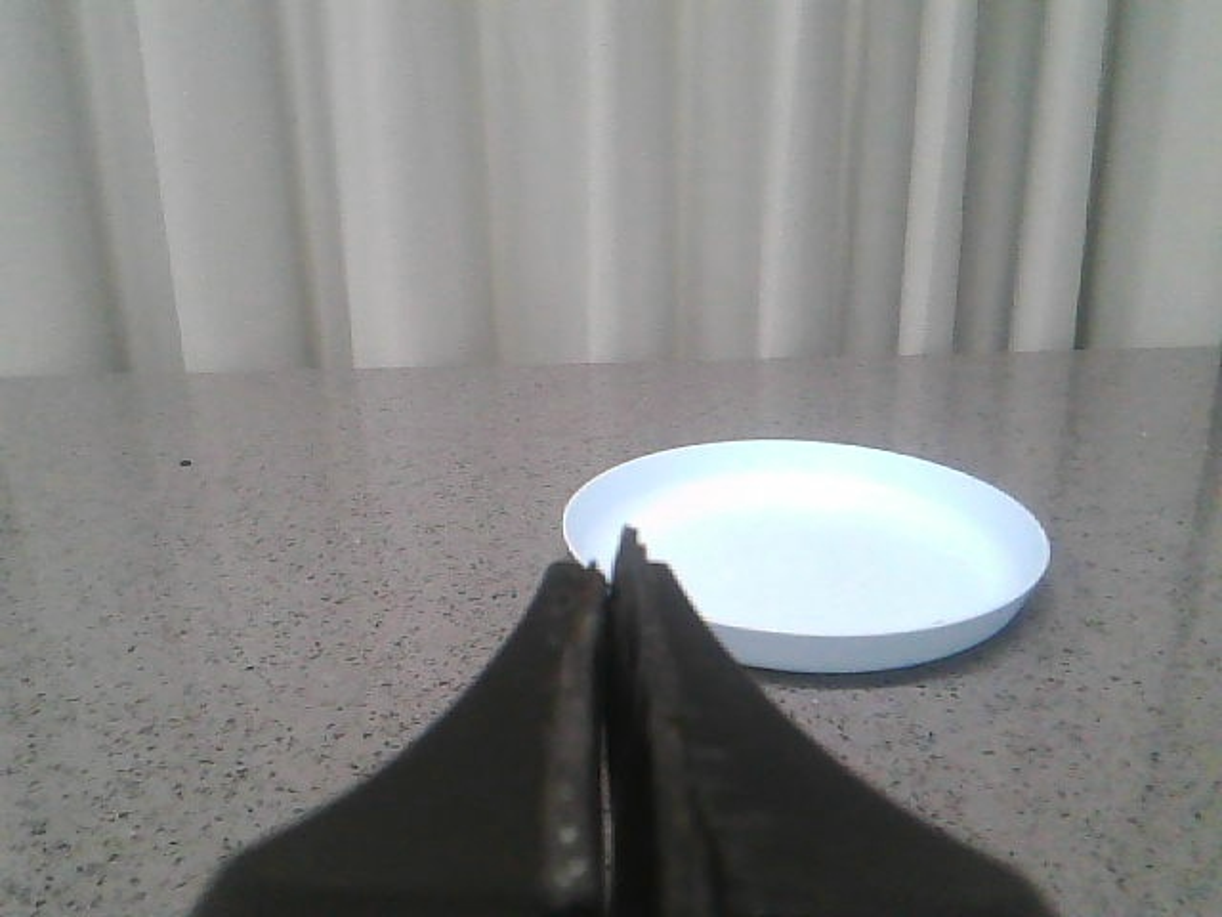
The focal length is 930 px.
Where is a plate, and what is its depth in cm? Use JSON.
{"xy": [825, 554], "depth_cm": 39.3}
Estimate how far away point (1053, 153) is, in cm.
68.7
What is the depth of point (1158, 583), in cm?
36.1
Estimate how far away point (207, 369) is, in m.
0.722
